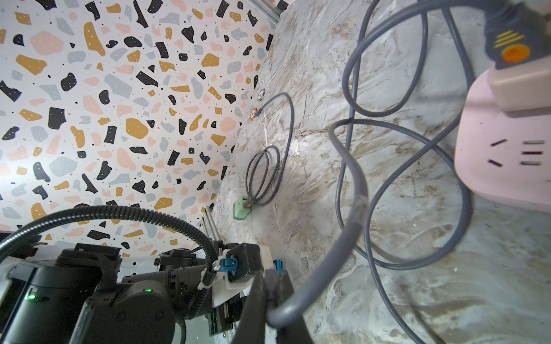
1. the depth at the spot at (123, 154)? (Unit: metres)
0.621 metres
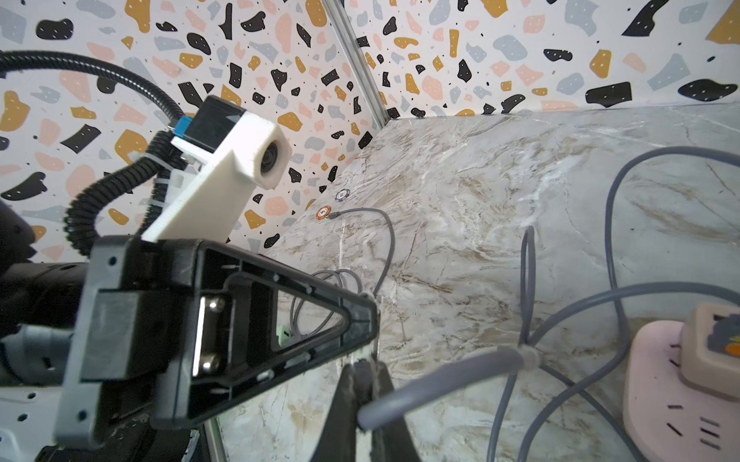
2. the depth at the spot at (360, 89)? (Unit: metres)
0.757 metres
